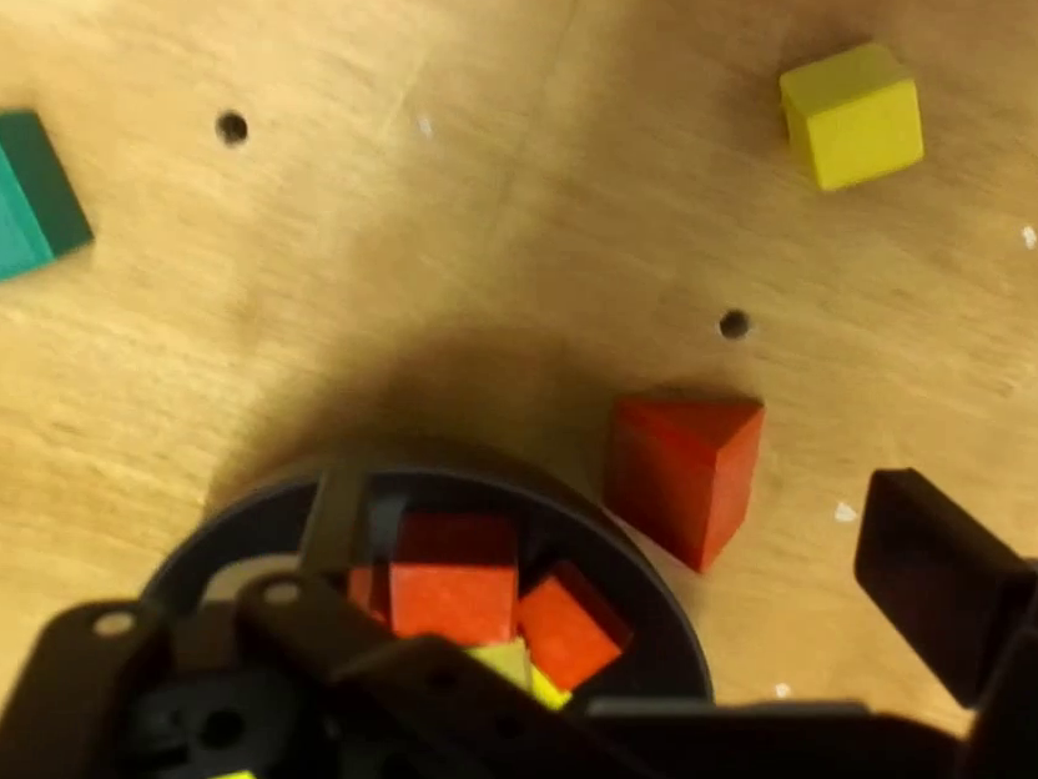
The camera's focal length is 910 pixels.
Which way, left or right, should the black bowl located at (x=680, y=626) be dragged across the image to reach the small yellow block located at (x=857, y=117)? Right.
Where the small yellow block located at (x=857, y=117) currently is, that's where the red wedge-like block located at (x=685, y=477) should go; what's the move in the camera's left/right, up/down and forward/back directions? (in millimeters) Right 38 millimeters, up 94 millimeters, back 25 millimeters.
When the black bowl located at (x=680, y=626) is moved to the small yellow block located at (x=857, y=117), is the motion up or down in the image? Up.
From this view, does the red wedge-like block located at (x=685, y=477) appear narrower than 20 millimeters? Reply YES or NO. NO.
